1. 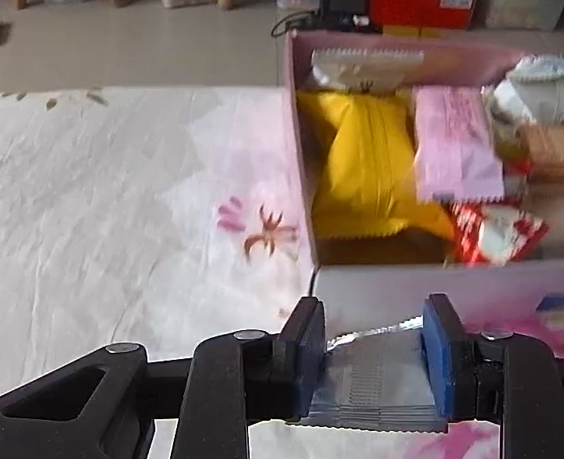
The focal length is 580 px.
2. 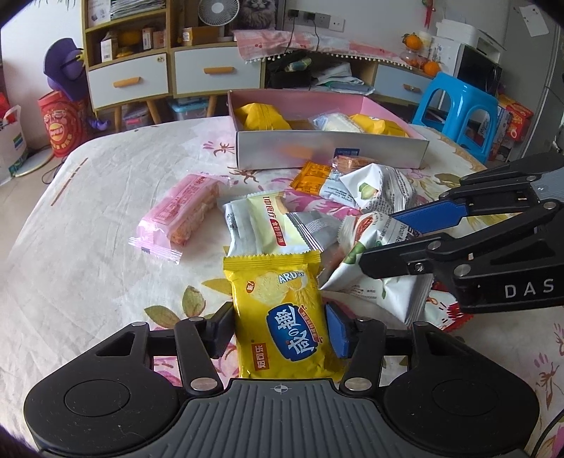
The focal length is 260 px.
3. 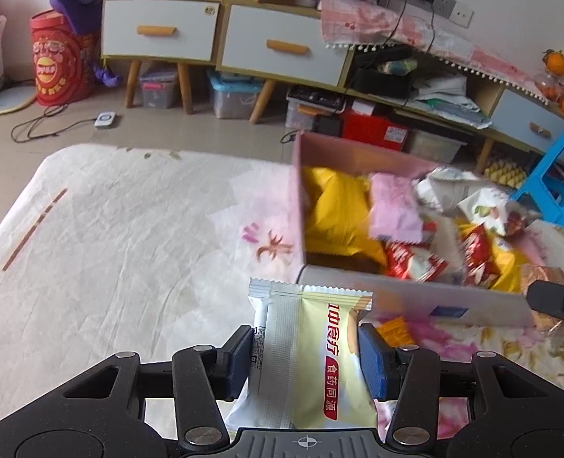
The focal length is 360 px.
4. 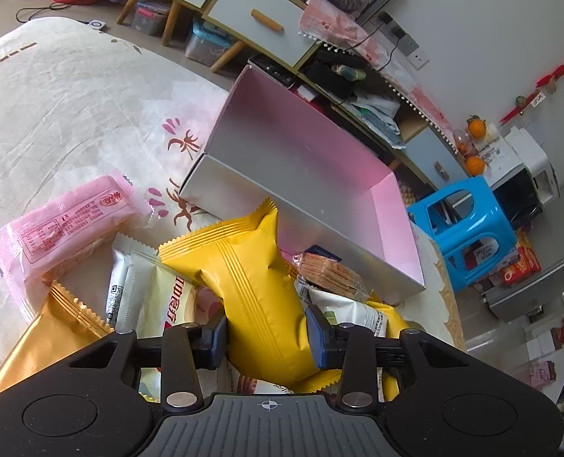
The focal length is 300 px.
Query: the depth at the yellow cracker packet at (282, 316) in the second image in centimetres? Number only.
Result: 13.6
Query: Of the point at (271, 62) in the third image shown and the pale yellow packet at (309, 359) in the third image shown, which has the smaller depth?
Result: pale yellow packet at (309, 359) in the third image shown
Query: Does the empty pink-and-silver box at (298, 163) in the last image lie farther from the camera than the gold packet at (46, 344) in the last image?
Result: Yes.
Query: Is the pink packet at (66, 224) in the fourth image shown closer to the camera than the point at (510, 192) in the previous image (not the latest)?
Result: Yes.
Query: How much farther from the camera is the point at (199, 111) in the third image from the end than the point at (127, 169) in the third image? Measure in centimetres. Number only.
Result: 71.3
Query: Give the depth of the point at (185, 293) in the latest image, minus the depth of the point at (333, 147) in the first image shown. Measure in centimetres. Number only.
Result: -13.3
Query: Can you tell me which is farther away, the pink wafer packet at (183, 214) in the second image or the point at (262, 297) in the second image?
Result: pink wafer packet at (183, 214) in the second image
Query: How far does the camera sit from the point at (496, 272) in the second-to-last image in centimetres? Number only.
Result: 27.2
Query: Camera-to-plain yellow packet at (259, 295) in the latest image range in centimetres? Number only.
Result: 13.8
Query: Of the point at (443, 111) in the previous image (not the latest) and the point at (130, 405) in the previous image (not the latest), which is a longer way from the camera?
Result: point at (443, 111) in the previous image (not the latest)
